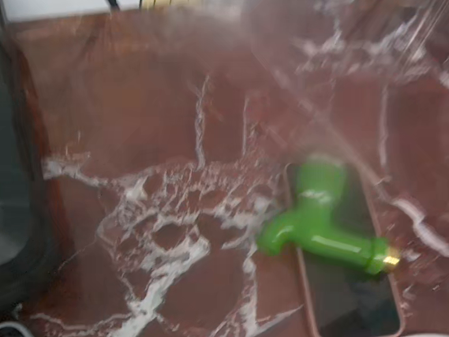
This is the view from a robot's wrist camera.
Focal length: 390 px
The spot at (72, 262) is 0.0 cm above the table.
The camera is 28.5 cm above the table.
